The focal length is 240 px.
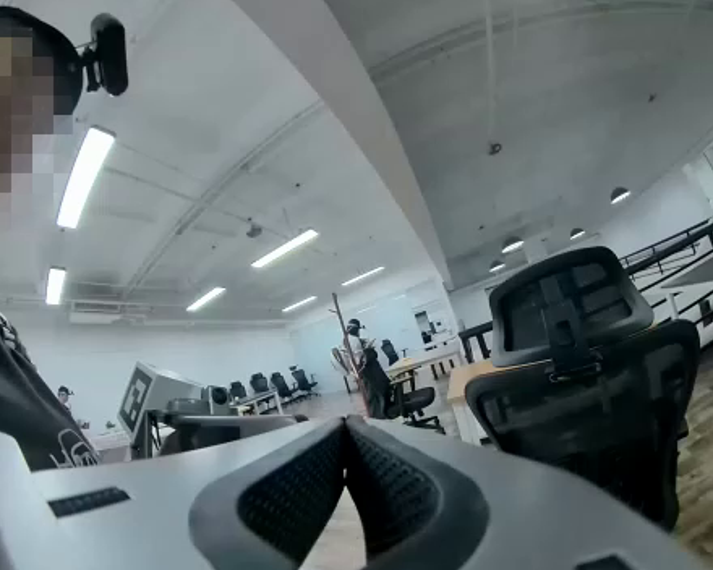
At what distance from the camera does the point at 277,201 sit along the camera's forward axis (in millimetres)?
3581

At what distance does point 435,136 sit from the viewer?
3.08 m

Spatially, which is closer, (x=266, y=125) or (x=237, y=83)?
(x=237, y=83)

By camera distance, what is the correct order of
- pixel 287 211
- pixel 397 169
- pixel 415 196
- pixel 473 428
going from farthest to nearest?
pixel 287 211 > pixel 415 196 > pixel 397 169 > pixel 473 428

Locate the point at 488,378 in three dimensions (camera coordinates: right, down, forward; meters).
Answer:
(0.303, 0.210, 0.500)

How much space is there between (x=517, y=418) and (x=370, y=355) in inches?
90.97

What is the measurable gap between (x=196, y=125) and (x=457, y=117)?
3081 mm

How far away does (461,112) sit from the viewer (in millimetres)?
2739

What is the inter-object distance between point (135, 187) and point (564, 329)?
3.58m

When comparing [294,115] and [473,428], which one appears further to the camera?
[294,115]

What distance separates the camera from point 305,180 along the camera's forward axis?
131.82 inches

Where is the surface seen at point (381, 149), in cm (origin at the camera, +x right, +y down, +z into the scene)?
(14.7, -78.2, 132.0)

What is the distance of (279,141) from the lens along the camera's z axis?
232.8cm

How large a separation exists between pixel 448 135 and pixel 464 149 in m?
0.51

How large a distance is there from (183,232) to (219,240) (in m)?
0.87

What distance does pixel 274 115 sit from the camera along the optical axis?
2065 millimetres

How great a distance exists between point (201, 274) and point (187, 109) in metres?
3.70

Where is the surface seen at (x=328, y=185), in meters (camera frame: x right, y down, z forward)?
(-0.426, -1.523, 3.588)

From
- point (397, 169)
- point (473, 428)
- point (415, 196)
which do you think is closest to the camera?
point (473, 428)

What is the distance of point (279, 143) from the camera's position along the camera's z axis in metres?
2.35

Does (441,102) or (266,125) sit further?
(441,102)

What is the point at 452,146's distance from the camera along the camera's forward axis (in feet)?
10.83

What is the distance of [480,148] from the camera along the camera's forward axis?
3.42m
